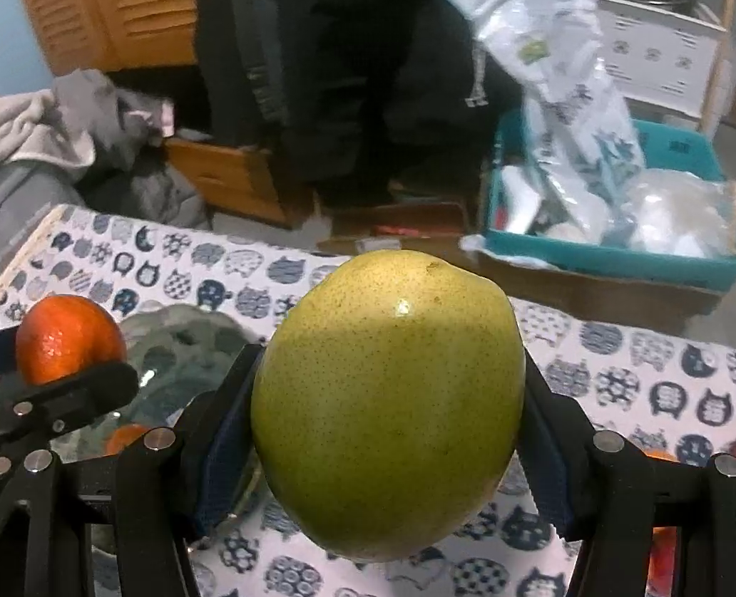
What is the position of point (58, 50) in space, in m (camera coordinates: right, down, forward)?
(-0.843, -0.622, 0.817)

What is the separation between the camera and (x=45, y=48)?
0.828 meters

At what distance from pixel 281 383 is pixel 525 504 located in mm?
289

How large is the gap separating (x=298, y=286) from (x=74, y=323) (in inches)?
11.81

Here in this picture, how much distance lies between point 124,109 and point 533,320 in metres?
0.963

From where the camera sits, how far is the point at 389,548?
86 millimetres

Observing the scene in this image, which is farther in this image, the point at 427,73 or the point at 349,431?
the point at 427,73

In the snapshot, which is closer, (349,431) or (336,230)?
(349,431)

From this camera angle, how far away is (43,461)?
2.57 inches

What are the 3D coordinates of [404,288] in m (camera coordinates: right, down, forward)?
(0.007, -0.002, 0.079)

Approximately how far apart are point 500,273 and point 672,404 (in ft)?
0.878

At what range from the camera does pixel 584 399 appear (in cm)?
33.2

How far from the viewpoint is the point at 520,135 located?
570mm

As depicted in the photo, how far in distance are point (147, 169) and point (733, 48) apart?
4.616 feet

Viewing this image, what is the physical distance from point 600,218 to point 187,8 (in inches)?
29.29

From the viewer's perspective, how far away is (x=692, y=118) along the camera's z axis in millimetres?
525

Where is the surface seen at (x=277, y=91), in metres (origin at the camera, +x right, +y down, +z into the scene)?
(-0.131, -0.288, 0.562)

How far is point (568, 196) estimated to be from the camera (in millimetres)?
492

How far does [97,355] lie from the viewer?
0.139 m

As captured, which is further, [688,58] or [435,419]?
[688,58]

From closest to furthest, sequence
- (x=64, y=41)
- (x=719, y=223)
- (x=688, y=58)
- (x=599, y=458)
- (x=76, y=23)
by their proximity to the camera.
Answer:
(x=599, y=458) < (x=719, y=223) < (x=688, y=58) < (x=76, y=23) < (x=64, y=41)

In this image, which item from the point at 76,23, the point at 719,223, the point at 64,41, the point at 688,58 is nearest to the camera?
the point at 719,223

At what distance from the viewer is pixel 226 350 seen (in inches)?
16.40
